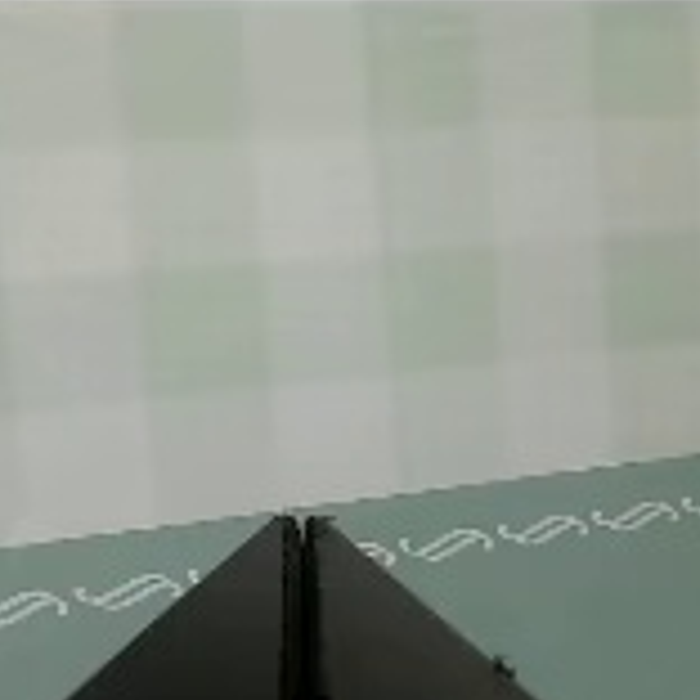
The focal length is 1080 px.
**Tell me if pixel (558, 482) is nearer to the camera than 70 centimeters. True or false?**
true

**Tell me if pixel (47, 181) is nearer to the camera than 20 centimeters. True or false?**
false

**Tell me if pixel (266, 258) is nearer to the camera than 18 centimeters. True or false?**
false

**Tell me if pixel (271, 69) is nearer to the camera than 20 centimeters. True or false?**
false

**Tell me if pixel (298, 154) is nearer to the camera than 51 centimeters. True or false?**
true

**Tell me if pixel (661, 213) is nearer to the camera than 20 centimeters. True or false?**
false

